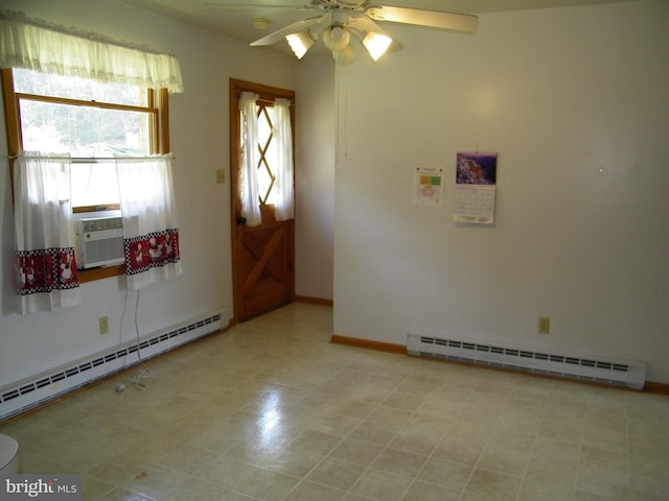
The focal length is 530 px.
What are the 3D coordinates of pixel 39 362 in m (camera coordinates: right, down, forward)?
(-1.77, 0.67, 3.20)

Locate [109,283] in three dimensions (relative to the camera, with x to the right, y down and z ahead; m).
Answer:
(-1.51, 0.22, 3.59)

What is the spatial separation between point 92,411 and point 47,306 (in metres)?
0.68

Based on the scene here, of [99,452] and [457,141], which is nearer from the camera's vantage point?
[99,452]

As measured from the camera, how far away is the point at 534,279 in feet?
12.1

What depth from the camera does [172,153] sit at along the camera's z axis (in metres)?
3.98

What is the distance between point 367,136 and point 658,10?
1977mm

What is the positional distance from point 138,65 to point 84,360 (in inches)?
77.4

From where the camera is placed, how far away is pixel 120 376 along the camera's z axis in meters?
3.68

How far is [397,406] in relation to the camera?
3.27 m

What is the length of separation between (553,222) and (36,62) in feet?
10.8

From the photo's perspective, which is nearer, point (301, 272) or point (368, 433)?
point (368, 433)

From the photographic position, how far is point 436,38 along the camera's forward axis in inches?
147

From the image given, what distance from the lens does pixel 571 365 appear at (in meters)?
3.65

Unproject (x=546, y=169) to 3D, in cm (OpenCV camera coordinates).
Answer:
(142, -54, 358)

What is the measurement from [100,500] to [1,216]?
1626 millimetres

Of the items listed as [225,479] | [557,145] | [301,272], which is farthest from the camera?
[301,272]

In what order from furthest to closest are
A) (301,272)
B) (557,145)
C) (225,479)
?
1. (301,272)
2. (557,145)
3. (225,479)

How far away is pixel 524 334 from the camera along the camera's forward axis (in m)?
3.79

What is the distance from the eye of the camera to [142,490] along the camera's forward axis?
243 cm

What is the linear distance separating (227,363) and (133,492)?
1.55 metres

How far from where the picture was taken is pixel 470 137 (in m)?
3.75

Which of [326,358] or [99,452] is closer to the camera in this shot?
[99,452]
